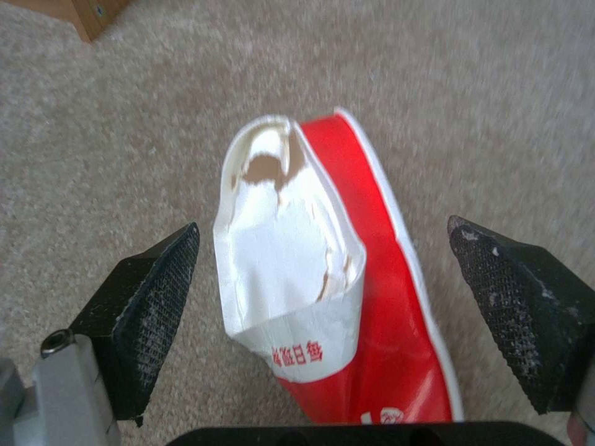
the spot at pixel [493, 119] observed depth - 23.4 centimeters.
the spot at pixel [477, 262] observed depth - 10.5 centimeters.
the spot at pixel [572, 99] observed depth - 23.9 centimeters.
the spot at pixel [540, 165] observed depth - 21.5 centimeters.
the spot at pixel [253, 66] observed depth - 26.5 centimeters.
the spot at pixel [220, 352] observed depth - 17.1 centimeters.
